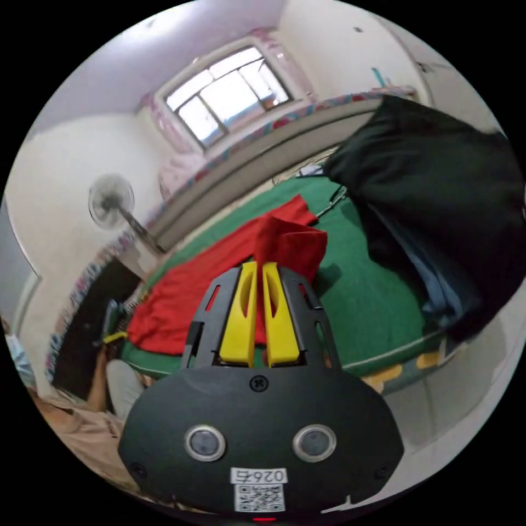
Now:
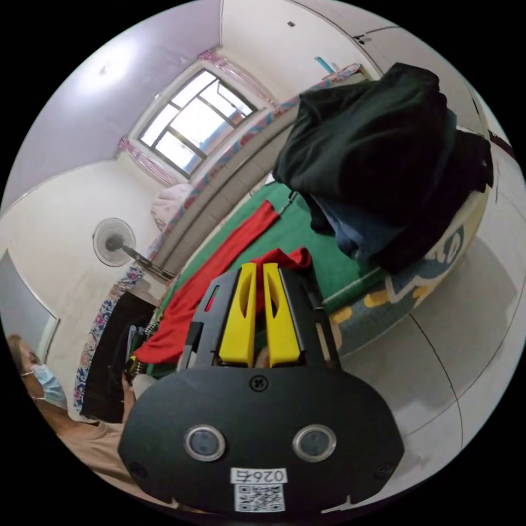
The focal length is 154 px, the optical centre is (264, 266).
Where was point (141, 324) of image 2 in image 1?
[121, 298]
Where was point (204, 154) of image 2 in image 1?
[226, 130]
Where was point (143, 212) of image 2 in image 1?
[149, 176]
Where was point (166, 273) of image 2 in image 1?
[159, 246]
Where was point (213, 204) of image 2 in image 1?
[228, 181]
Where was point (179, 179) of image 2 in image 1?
[194, 149]
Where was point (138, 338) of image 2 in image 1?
[118, 314]
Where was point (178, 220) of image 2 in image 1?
[184, 191]
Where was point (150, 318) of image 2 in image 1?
[133, 292]
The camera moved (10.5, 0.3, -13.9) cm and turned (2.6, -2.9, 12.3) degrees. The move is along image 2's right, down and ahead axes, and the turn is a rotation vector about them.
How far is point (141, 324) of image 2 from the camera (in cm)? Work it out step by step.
In image 1: (121, 298)
Lens distortion: too large to triangulate
Depth by eye ≈ 92.9 cm
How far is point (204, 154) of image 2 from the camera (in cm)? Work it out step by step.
In image 1: (226, 130)
Lens distortion: too large to triangulate
Depth by eye ≈ 285.6 cm
